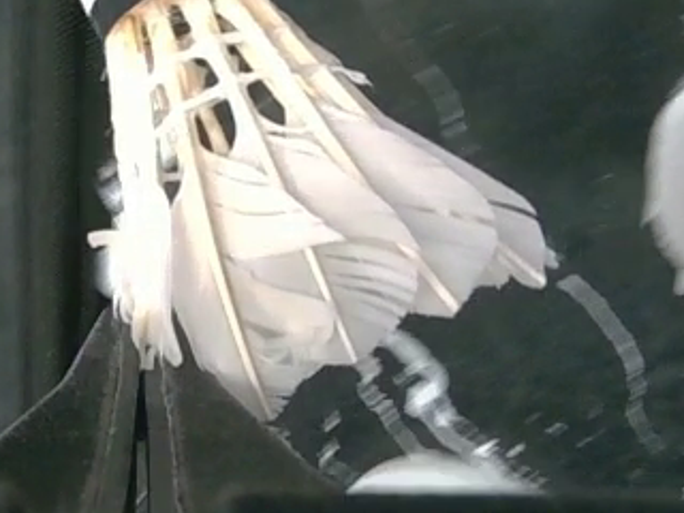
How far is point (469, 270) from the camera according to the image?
4.95 inches

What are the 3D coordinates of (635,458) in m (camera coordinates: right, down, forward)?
(0.061, 0.043, 0.217)

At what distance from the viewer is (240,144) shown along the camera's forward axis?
0.124 m

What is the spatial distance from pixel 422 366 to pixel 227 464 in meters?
0.141

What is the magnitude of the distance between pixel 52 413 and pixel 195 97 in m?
0.050

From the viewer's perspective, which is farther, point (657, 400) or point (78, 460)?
point (657, 400)

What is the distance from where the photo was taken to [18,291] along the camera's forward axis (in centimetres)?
24.3

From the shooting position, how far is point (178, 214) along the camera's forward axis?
12.2cm

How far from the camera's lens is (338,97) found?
12.7 centimetres

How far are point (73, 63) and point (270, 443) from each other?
0.144m

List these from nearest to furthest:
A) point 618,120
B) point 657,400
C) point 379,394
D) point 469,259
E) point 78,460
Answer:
point 78,460 < point 469,259 < point 618,120 < point 657,400 < point 379,394

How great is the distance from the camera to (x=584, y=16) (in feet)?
0.575

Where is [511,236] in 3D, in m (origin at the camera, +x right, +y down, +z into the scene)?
(0.022, -0.003, 0.130)

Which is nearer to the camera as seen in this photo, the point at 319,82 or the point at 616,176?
the point at 319,82

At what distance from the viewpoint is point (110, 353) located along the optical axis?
117 millimetres

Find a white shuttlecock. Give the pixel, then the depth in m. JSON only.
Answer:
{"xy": [251, 221], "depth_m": 0.122}

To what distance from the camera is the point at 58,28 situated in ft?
0.666

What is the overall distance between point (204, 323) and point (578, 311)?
106 mm
